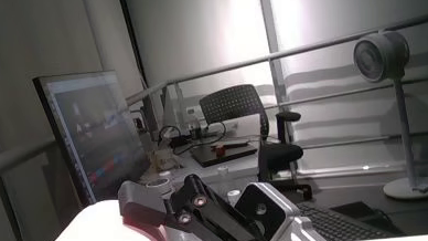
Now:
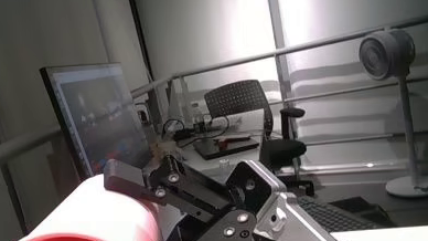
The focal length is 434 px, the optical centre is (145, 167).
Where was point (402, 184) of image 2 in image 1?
[399, 185]
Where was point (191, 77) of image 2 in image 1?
[185, 83]
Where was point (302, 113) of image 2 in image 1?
[298, 117]
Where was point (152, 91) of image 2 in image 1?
[147, 98]
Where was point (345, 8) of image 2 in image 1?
[338, 11]
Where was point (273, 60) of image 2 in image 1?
[267, 64]
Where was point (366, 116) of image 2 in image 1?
[362, 118]
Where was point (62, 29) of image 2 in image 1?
[55, 37]
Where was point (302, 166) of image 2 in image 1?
[299, 170]
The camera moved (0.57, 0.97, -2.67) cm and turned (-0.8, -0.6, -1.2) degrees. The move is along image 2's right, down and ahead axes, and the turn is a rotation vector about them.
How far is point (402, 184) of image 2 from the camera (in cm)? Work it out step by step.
Same point in image 1: (399, 185)
Lens distortion: small
Without the rotation = (399, 185) rotated by (0.8, 0.6, 1.2) degrees = (405, 184)
Shift in x = 405 − 402 = 3 px, too small to triangulate
Depth by eye ≈ 277.3 cm
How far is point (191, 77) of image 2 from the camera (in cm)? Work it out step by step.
Same point in image 1: (185, 83)
Lens distortion: small
Without the rotation = (185, 83) rotated by (0.8, 0.6, 1.2) degrees = (192, 78)
Shift in x = 192 − 191 = 1 px, too small to triangulate
Depth by eye ≈ 324.1 cm
